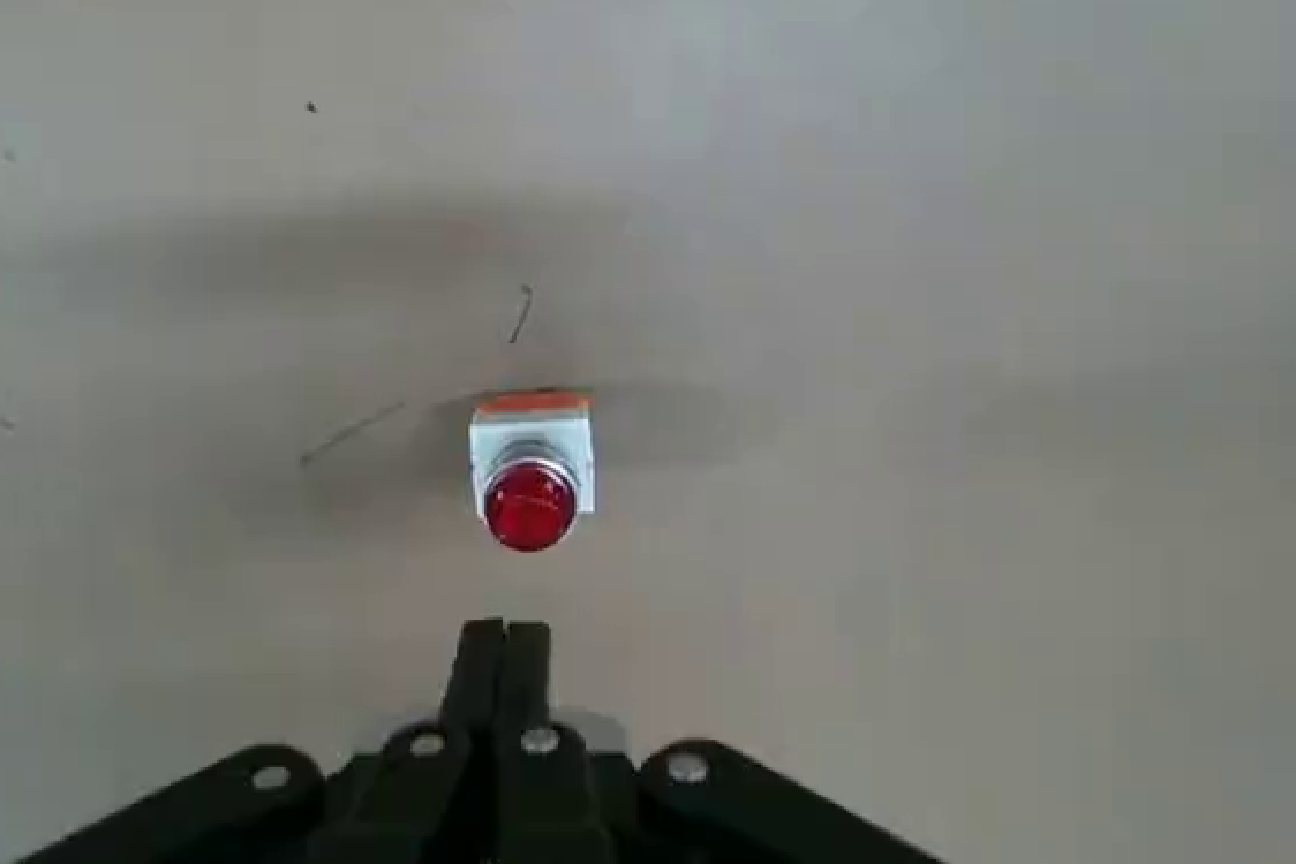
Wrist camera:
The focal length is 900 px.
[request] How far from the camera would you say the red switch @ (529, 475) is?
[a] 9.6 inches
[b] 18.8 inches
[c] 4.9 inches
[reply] a
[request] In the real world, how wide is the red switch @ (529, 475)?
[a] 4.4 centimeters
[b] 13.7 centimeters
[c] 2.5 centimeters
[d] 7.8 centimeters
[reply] c
